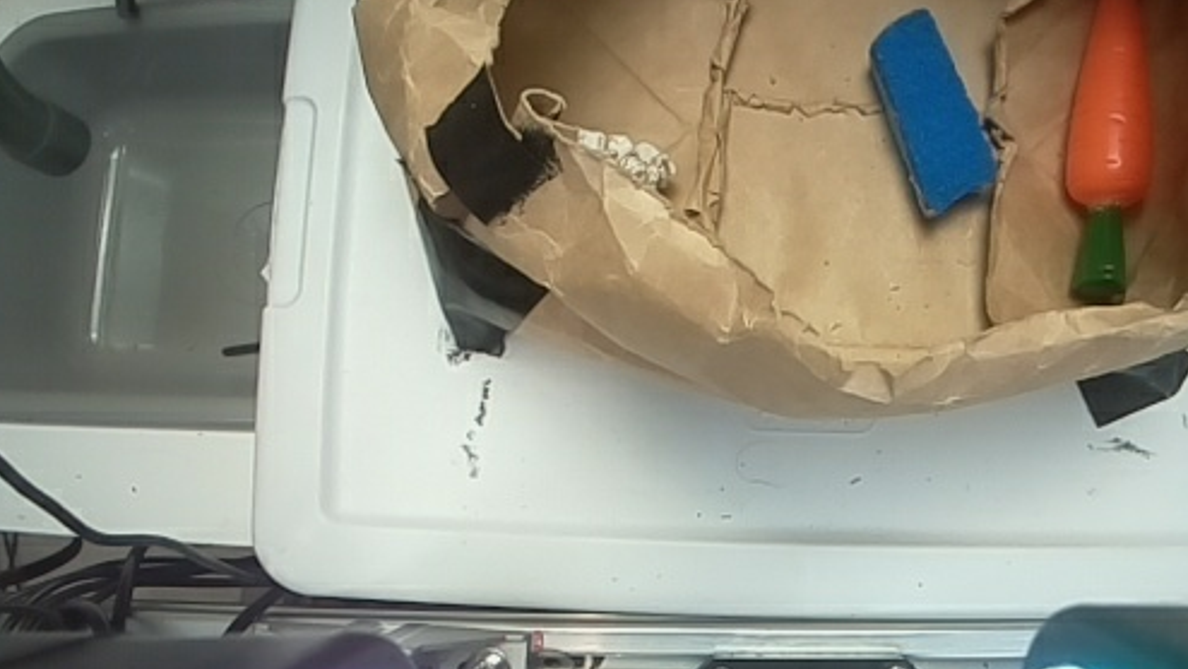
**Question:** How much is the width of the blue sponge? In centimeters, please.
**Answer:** 2.9

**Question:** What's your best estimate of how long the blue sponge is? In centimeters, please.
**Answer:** 7.2

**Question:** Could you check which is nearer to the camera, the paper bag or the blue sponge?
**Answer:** paper bag

